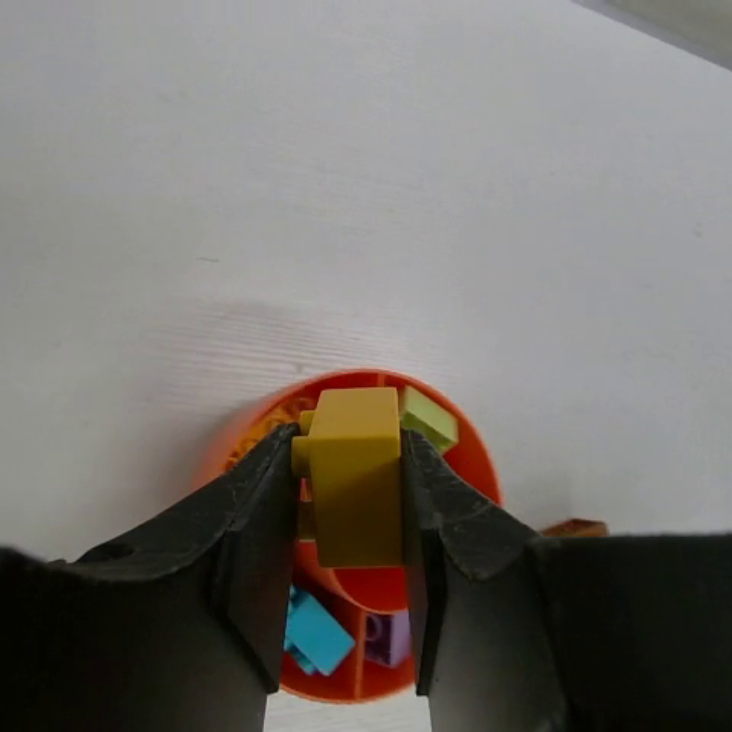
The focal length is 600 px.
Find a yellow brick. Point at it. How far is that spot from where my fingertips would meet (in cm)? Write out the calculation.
Where the fingertips would meet: pixel (346, 439), depth ~ 14.9 cm
Yellow brick: pixel (346, 453), depth ~ 13.0 cm
Ahead = object depth - fingertip depth = 13.0 - 14.9 = -1.9 cm
Right of the fingertips ~ 0.1 cm
Down from the fingertips ~ 0.1 cm
Total distance = sqrt(ahead**2 + right**2 + down**2) = sqrt((-1.9)**2 + 0.1**2 + 0.1**2) = 1.9 cm
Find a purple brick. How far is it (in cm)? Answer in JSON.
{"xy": [388, 632], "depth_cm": 28.0}
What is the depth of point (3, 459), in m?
0.294
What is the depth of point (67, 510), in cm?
30.3
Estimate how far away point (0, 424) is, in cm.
29.5
